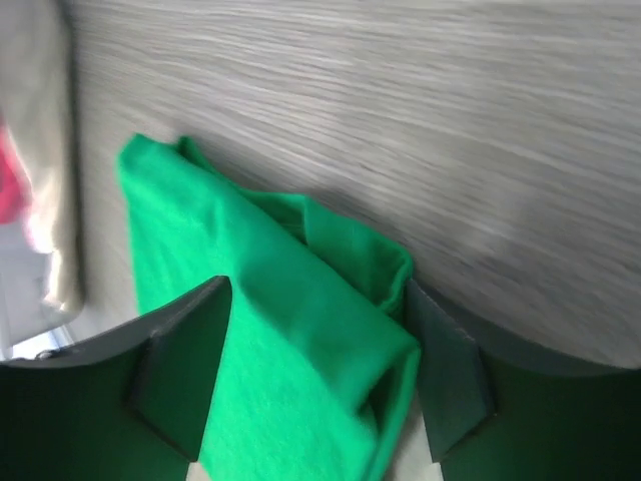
How far to the side of the end effector does the green cloth seen at [328, 308] lie, in mm? A rough figure will do.
5 mm to the right
